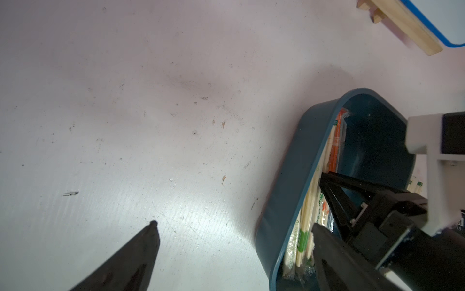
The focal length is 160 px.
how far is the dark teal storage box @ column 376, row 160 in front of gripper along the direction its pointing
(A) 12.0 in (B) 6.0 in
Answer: B
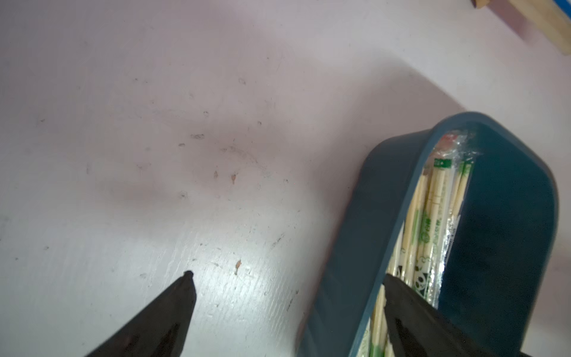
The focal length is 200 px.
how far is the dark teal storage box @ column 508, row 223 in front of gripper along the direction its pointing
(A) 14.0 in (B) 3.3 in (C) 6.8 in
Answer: B
